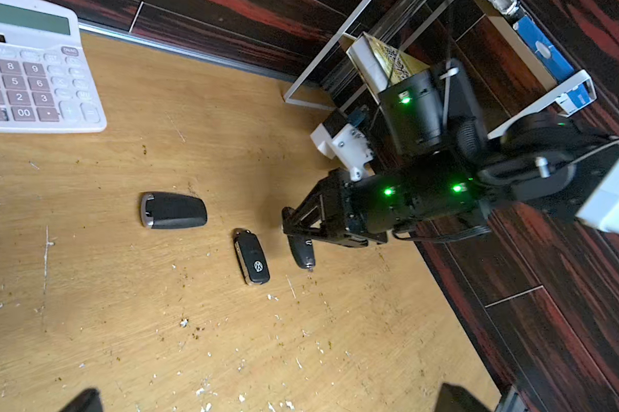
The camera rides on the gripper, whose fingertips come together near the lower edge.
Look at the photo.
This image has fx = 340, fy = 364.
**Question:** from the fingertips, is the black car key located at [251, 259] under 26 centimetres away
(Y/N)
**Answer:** N

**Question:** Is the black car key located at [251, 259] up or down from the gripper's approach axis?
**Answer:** down

